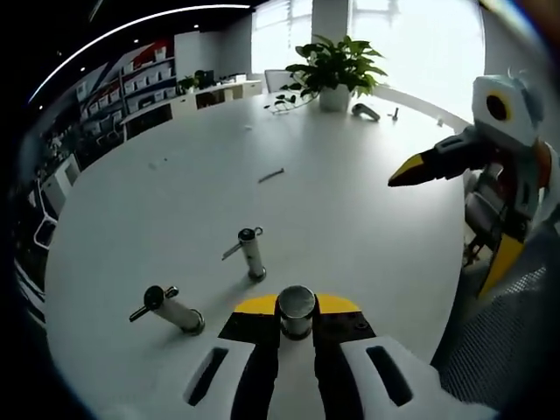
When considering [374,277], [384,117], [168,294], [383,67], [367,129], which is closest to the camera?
[168,294]

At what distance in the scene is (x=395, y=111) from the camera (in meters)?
0.712

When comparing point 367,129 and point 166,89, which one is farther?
point 166,89

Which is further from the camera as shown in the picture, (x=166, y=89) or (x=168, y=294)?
(x=166, y=89)

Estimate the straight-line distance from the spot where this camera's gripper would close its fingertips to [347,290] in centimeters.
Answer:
7.3

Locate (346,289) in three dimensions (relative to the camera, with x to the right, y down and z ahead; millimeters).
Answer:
(53, 74, 167)

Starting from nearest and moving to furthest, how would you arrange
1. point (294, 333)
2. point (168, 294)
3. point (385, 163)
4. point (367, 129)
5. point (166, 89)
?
point (168, 294)
point (294, 333)
point (385, 163)
point (367, 129)
point (166, 89)

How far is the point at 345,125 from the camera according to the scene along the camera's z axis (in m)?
0.540

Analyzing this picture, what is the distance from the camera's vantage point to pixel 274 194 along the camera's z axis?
268 millimetres

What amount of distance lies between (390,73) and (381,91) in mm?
284

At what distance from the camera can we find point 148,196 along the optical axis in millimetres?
263

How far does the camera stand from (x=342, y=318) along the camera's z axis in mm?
77

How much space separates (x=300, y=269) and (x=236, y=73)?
400.4 centimetres

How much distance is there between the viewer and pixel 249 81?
2551mm

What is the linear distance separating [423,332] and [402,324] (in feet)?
0.101

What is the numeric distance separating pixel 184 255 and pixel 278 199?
0.481 feet

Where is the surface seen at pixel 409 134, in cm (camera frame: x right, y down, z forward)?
(46.4, -31.6, 57.9)

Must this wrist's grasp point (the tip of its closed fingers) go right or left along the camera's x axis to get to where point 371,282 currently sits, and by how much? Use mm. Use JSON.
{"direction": "right", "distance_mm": 78}

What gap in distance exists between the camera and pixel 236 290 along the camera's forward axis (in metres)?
0.163

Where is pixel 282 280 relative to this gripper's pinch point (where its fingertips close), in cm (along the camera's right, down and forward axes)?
(-1.4, 0.7, 5.8)

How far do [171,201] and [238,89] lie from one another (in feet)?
10.364

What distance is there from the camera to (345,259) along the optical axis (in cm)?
19.2

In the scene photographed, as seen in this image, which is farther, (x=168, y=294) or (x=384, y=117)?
(x=384, y=117)

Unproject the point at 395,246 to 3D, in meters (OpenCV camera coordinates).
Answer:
(0.127, 0.040, 0.204)

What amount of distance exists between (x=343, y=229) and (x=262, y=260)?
4.13 inches

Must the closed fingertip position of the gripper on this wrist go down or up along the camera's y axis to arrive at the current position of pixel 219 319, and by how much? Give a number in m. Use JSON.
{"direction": "down", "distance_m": 0.038}

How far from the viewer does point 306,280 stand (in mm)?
174
